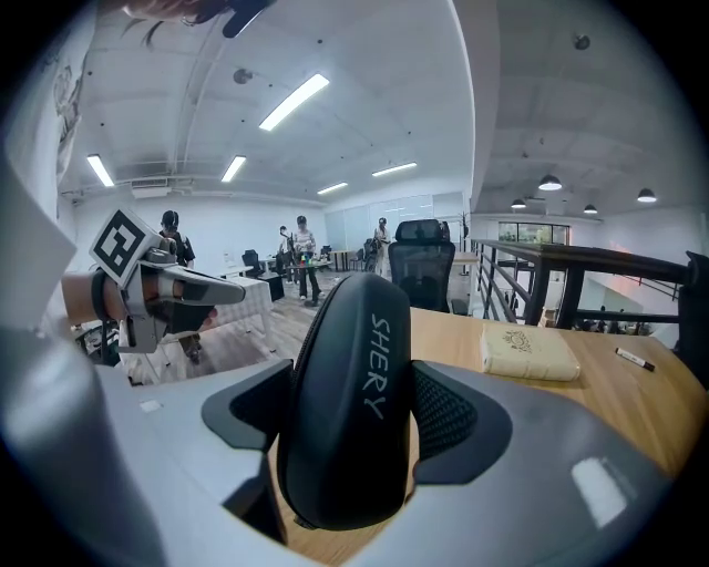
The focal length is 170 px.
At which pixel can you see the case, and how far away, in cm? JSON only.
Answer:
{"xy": [355, 354], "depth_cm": 8.3}

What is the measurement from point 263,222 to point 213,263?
6.960 feet

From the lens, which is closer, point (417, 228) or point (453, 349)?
point (453, 349)

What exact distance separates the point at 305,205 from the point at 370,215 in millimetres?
2802

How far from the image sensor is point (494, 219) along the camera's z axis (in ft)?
16.01

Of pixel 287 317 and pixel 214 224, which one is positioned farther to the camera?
pixel 214 224

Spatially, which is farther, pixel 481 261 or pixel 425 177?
pixel 425 177

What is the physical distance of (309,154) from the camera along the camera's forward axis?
4.08 m

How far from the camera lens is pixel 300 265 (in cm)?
299.1

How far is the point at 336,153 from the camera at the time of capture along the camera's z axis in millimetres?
4219

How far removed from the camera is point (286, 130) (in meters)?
2.84

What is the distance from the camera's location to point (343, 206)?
6219mm

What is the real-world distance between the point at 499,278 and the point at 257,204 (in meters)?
7.33

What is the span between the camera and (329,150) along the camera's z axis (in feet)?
13.14

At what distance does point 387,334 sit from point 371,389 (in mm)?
33

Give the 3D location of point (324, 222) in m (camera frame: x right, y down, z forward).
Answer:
(-1.294, -2.647, 7.193)

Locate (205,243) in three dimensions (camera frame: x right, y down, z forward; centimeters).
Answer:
(-408.0, -105.8, 370.0)

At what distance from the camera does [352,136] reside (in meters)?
3.49
